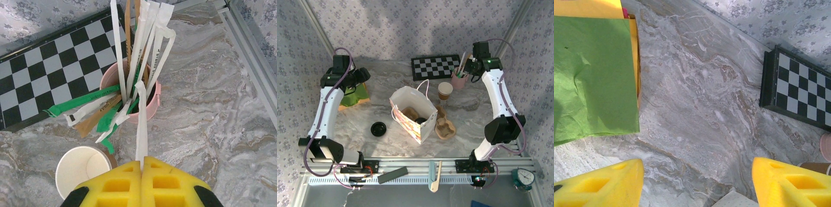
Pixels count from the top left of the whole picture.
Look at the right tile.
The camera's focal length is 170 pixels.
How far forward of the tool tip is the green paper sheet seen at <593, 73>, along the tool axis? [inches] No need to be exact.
Around 7 in to go.
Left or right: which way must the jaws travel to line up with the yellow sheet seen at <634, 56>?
Looks like left.
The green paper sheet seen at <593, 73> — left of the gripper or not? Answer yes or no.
yes
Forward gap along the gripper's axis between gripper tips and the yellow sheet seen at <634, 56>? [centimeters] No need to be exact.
Looks like 25 cm.
